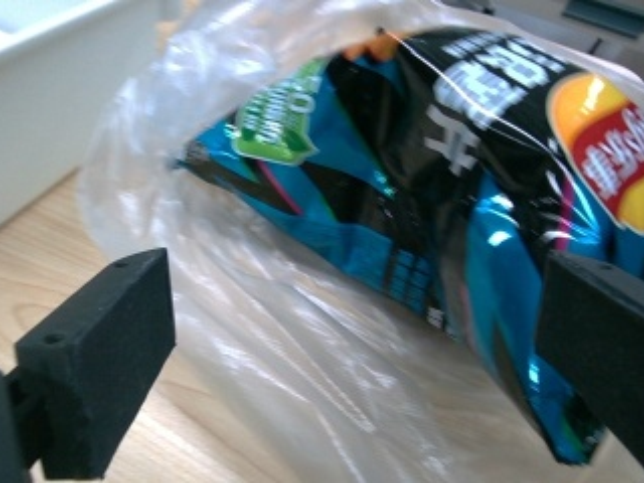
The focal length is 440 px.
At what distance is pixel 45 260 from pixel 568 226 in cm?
20.3

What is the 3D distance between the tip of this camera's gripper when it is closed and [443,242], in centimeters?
5.3

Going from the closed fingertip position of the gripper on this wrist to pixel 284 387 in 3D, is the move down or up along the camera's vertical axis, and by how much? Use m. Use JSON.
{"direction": "down", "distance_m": 0.041}

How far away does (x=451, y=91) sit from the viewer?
0.466 feet

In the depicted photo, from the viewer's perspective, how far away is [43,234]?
199mm

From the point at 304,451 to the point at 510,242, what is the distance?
9.8 cm

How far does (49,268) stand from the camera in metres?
0.188

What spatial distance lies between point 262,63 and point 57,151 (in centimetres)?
10.6

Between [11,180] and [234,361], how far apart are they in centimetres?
13.4

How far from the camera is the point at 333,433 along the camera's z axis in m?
0.160

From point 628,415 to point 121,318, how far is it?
8.5cm

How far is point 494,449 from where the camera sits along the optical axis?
0.561 ft

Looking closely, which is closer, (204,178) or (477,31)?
(477,31)

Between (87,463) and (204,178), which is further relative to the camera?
(204,178)

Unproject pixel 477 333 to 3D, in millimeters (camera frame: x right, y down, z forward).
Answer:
(47, 28, 134)

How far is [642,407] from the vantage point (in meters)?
0.068

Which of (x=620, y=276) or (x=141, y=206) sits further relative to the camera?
(x=141, y=206)

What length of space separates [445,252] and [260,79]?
4.58 inches

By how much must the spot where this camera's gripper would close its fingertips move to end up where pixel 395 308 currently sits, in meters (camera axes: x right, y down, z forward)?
(0.027, 0.025, 0.092)

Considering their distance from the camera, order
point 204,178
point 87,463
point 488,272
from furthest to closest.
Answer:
point 204,178 > point 488,272 > point 87,463

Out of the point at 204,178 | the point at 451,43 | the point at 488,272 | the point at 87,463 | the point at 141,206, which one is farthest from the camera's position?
the point at 204,178

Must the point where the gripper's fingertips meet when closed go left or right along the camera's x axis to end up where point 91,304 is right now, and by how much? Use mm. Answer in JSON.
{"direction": "left", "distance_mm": 45}

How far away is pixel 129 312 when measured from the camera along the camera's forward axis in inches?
2.99

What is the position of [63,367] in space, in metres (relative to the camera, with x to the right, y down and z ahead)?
(-0.036, 0.017, 0.060)

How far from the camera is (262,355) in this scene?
0.144 meters

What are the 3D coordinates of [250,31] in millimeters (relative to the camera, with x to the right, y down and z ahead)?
(-31, -92, 190)

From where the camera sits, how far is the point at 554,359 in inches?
3.50
